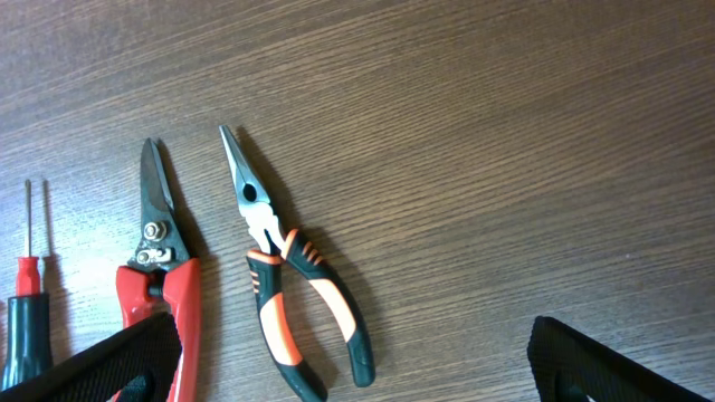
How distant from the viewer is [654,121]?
19.3cm

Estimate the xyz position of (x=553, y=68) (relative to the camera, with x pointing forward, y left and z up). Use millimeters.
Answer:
(203, -112, 74)

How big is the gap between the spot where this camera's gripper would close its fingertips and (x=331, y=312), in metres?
0.116

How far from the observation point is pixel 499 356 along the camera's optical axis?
7.59 inches

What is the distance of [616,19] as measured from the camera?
0.658ft

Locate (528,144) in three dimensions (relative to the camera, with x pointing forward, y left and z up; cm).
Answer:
(20.1, -9.7, 3.1)

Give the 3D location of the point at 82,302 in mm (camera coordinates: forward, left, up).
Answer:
(226, 171, -65)

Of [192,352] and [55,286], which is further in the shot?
[55,286]

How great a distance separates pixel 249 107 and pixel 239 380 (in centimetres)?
16.2

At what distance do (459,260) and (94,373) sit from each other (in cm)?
17.1

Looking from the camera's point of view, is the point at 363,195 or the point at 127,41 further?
the point at 127,41

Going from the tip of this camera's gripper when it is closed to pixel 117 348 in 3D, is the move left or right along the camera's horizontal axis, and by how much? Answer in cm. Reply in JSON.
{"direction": "left", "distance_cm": 4.7}

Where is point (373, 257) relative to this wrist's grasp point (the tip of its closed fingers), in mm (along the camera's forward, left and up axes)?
(111, -11, 2)

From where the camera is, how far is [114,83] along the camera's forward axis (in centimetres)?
23.7

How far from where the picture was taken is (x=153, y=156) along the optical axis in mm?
224

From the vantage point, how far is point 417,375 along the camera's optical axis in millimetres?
197

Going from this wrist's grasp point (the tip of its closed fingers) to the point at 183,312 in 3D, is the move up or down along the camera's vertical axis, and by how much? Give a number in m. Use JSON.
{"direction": "down", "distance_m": 0.028}

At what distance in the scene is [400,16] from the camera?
217 mm

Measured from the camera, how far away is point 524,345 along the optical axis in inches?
7.55

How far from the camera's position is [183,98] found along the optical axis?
0.755ft

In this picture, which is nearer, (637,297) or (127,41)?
(637,297)

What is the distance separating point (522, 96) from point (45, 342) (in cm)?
32.1

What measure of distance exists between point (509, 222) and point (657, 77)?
11.2 centimetres

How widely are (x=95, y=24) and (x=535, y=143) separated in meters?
0.293

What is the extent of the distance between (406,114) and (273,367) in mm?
165
